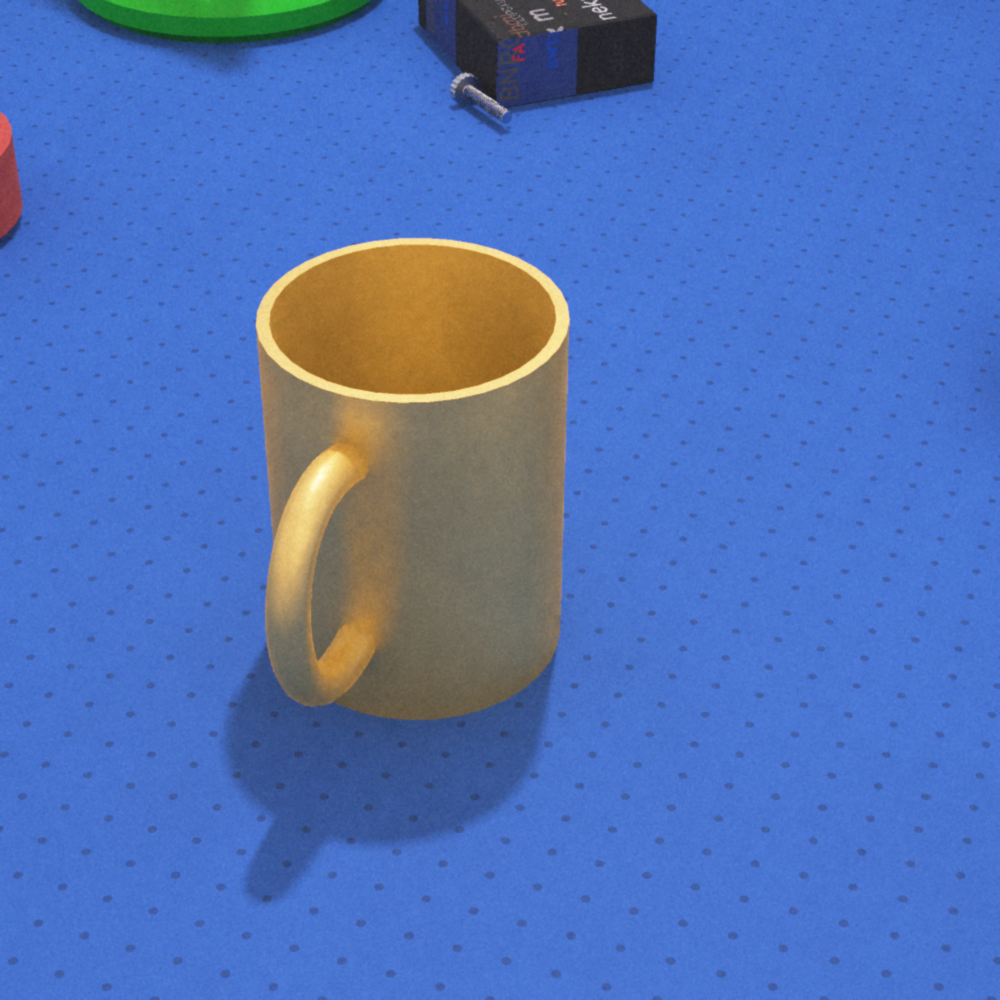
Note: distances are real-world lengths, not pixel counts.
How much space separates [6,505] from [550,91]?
11.89 inches

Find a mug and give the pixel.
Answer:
(413, 476)

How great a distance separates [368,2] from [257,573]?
0.37m

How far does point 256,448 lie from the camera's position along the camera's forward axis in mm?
587

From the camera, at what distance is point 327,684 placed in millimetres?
459

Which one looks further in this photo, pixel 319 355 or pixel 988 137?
pixel 988 137

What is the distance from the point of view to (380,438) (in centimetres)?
44.5

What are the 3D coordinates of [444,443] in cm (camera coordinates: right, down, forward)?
(-1.2, -1.2, 44.7)

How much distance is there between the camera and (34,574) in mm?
540

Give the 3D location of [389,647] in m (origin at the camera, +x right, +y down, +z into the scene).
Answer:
(-0.026, 0.035, 0.481)

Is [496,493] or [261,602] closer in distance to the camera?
[496,493]

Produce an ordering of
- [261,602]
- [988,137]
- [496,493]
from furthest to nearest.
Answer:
[988,137] > [261,602] > [496,493]

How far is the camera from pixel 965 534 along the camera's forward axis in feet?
1.82

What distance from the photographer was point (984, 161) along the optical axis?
734 millimetres

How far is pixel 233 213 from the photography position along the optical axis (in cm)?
70.0

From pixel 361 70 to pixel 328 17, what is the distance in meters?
0.04

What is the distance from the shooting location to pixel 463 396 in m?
0.44

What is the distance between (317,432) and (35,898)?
12.1cm
